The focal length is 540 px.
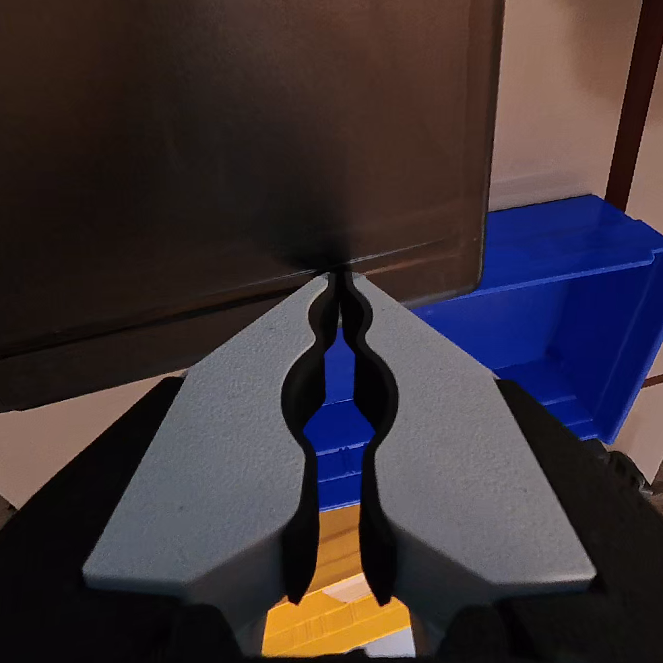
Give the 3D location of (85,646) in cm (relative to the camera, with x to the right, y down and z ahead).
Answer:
(-2.6, 3.3, 5.8)

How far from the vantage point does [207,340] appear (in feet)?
0.52

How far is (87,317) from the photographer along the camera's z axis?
0.474ft

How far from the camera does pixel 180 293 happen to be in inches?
5.74

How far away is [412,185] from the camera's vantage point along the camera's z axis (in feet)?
0.46

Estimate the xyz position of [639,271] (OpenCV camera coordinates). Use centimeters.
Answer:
(22.4, -4.4, 39.1)

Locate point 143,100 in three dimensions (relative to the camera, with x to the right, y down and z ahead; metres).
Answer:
(-0.039, -0.048, 0.112)

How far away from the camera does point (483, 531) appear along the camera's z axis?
69 millimetres

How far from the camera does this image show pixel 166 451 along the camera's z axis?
0.266ft

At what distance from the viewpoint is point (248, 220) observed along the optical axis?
0.445ft

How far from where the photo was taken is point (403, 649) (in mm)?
912

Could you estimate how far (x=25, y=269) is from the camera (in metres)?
0.13
